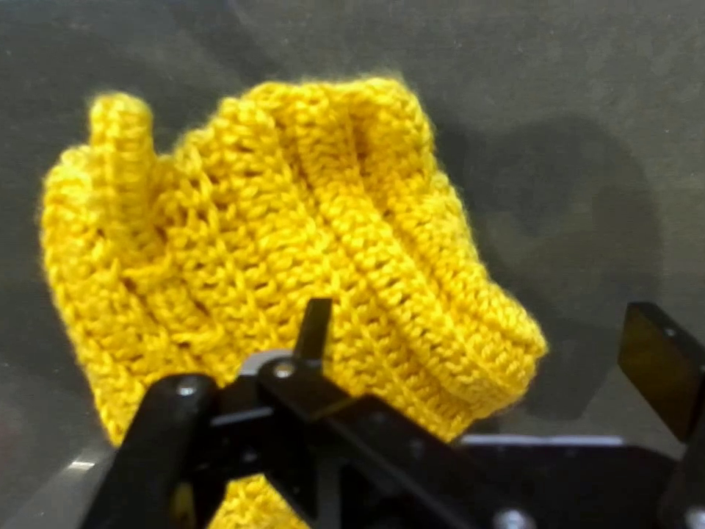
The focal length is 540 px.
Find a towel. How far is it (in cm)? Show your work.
Location: (256, 242)
Opposite edges: (46, 275), (477, 255)
Span in the image = sqrt((477 - 46)^2 + (275 - 255)^2) = 431 px
Physical span: about 14.4 cm
Depth = focal length * physical span / span in the image = 540 * 14.4 / 431 = 18.0 cm
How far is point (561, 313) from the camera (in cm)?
22.5
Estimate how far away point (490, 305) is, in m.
0.18
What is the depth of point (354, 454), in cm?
8.6
